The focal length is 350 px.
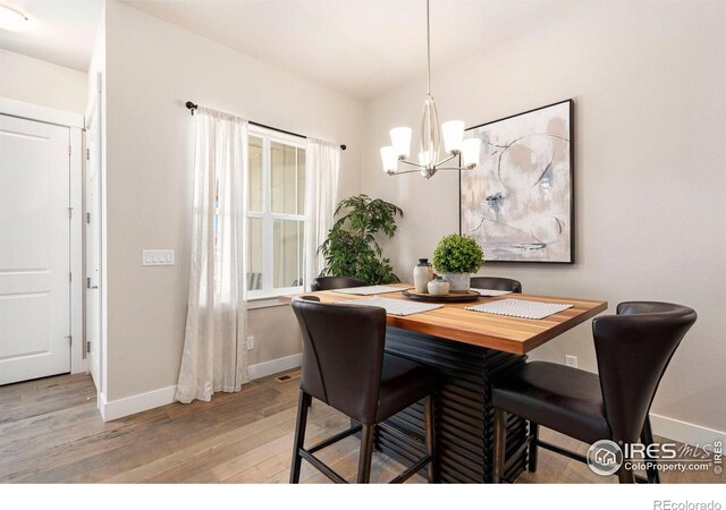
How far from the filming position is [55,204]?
3.18 metres

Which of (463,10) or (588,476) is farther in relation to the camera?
(463,10)

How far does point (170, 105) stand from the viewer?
2.68 m

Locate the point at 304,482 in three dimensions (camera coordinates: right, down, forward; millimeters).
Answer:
(-294, 1146, 1775)

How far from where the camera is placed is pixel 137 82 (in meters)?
2.53

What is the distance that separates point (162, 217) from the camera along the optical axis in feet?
8.69

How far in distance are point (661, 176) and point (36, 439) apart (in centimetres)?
416

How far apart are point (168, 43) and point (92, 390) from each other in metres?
2.84

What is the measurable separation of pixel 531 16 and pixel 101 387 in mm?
4129

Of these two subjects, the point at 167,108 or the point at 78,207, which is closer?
the point at 167,108

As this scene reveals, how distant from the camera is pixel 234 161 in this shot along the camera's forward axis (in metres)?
2.93

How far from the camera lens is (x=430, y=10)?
8.29 feet

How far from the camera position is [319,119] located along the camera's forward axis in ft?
12.1

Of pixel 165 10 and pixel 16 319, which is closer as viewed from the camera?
pixel 165 10

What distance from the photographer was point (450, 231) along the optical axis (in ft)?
10.7

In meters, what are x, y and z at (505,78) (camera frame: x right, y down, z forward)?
(1.16, -1.44, 2.87)

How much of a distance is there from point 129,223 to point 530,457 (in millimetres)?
2892

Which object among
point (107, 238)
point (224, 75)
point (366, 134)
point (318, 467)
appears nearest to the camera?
point (318, 467)

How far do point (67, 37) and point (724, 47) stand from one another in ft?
14.6

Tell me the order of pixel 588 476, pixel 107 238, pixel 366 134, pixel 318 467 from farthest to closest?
pixel 366 134 > pixel 107 238 > pixel 588 476 > pixel 318 467

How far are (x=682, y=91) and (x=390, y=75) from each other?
230 centimetres

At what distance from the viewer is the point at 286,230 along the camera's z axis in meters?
3.54

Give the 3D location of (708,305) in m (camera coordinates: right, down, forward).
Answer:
(1.99, 0.29, 2.03)
